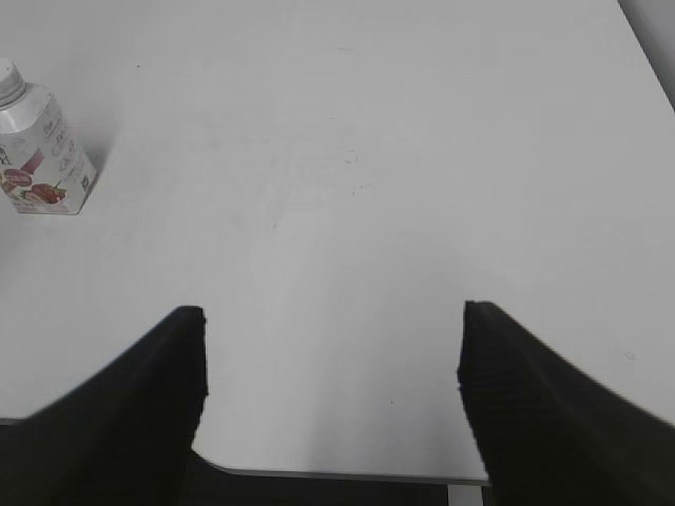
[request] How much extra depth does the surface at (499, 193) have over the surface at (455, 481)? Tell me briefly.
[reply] Around 13.3 centimetres deeper.
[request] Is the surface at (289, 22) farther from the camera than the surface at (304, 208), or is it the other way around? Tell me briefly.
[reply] Farther: the surface at (289, 22)
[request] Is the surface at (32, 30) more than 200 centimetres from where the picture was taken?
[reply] No
